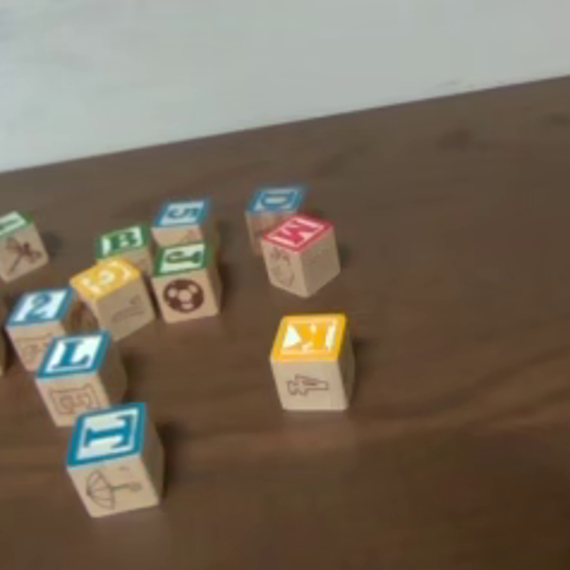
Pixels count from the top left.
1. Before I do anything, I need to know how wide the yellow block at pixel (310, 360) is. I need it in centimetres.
3.5
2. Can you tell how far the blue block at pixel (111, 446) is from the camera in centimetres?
30.3
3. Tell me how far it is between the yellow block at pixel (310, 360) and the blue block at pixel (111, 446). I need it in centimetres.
8.7
